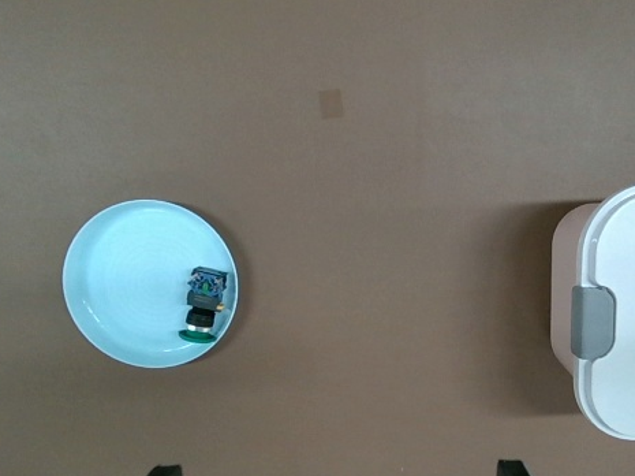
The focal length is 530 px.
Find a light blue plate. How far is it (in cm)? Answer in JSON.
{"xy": [134, 255], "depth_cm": 57.4}
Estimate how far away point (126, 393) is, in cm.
60.1
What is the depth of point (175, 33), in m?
0.542
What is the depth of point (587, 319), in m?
0.460
